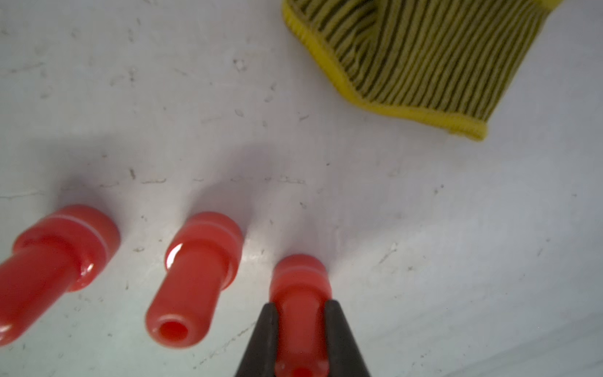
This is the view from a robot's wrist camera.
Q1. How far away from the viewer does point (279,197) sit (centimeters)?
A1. 9.8

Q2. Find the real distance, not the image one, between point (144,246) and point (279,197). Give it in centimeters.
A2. 5.9

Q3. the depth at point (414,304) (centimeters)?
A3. 12.7

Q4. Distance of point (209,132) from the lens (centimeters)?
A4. 8.5

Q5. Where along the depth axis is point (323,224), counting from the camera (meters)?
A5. 0.104

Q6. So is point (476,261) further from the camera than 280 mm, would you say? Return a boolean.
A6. false

